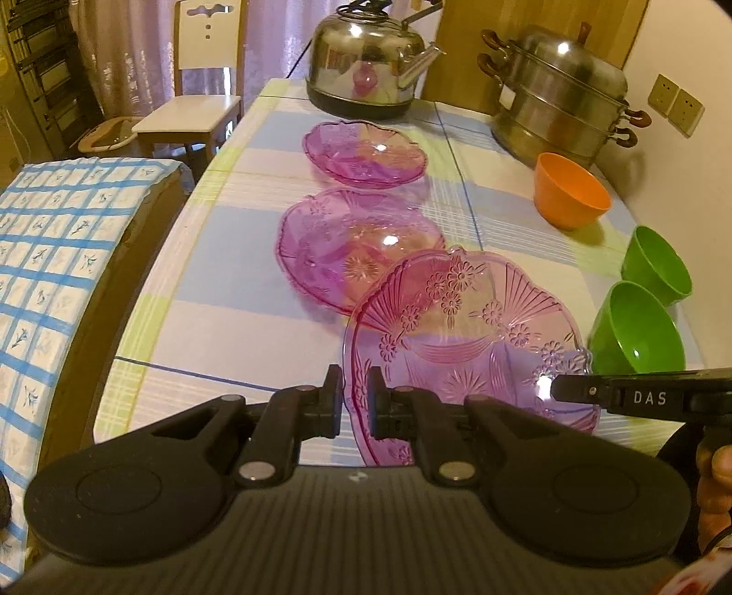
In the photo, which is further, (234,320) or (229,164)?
(229,164)

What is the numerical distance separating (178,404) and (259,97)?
2.011 feet

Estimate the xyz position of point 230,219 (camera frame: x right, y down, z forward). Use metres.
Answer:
(-0.151, -0.083, 0.383)

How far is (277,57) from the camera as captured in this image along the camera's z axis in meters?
1.311

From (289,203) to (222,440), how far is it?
37.6 centimetres

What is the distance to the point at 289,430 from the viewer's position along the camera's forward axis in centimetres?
7.5

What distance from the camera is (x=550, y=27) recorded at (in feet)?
1.667

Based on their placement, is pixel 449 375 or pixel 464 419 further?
pixel 449 375

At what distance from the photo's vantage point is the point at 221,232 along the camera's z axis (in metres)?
0.369

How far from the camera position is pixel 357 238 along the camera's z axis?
382mm

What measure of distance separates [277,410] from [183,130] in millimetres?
1406

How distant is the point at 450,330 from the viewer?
220 mm

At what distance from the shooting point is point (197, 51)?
46.21 inches

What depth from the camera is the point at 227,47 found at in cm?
117.1

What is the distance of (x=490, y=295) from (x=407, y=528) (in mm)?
203

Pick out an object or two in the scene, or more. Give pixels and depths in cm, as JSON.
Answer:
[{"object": "worktop", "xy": [220, 293], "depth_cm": 32.0}, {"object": "patterned pink plate", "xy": [471, 348], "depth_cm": 22.0}]

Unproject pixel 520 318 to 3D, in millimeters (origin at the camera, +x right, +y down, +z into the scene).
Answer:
(116, 21, 222)
